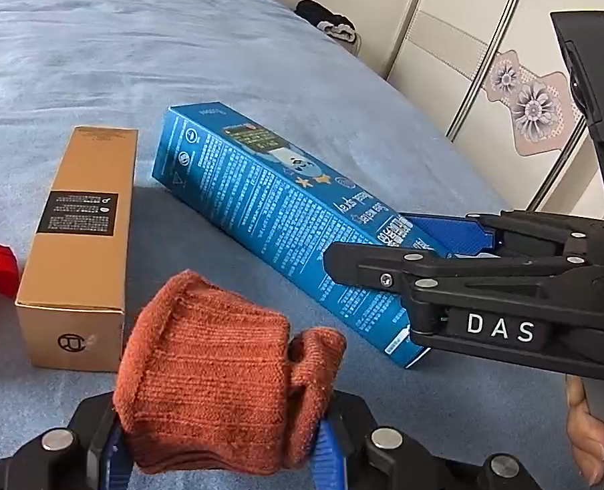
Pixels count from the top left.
the point at (477, 73) z-depth: 159.5 centimetres
the point at (535, 162) depth from viewpoint: 137.2 centimetres
the point at (361, 339) observed depth: 19.0 centimetres
depth of the point at (23, 435): 10.1 centimetres
camera proximity the point at (534, 380) vs the point at (355, 211): the point at (355, 211)
viewer distance to the point at (496, 1): 143.1 centimetres
